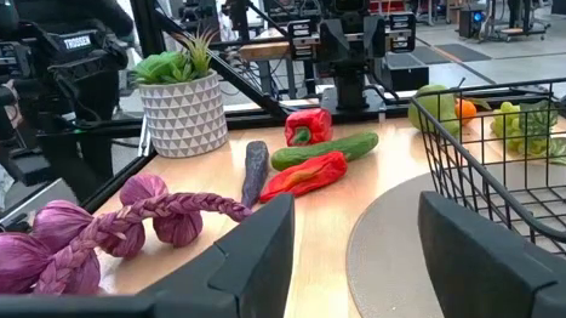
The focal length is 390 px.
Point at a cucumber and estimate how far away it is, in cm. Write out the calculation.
Pixel: (359, 143)
Endpoints: (271, 163), (377, 142)
Span in pixels = √((377 - 271)² + (163 - 142)²) = 108 px
Real span ≈ 15.7 cm
Distance from the camera = focal length · real span / span in pixels = 390 · 15.7 / 108 = 56.7 cm
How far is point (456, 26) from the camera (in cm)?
572.6
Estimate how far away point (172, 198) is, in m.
0.38
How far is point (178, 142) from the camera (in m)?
0.64
